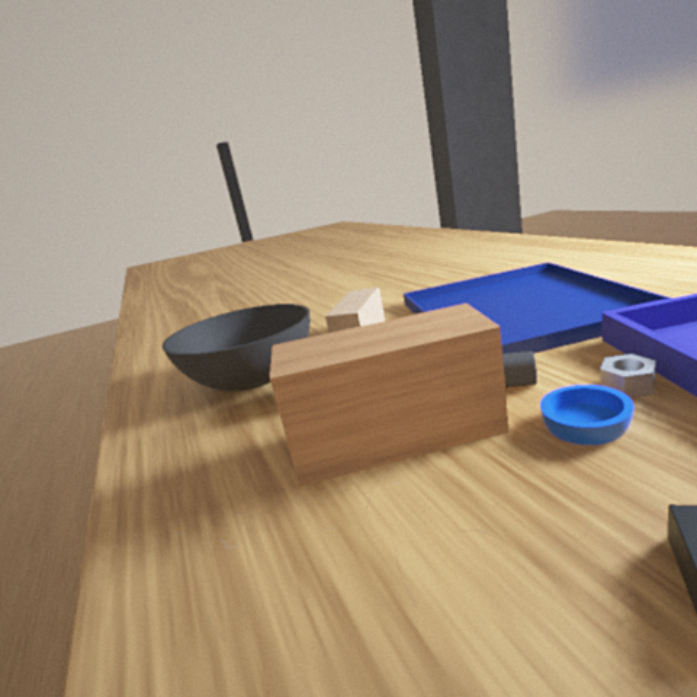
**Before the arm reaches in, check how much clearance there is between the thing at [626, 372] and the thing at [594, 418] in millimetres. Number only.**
15

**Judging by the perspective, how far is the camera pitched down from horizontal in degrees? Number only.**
20

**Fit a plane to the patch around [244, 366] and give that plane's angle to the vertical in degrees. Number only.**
24

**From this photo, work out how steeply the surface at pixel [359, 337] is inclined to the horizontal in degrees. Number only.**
0

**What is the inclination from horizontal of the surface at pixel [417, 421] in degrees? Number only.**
90

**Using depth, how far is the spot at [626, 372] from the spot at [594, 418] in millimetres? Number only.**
46

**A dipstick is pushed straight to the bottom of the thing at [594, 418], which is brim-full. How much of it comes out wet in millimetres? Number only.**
11

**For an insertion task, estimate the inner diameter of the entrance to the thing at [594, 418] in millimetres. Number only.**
44

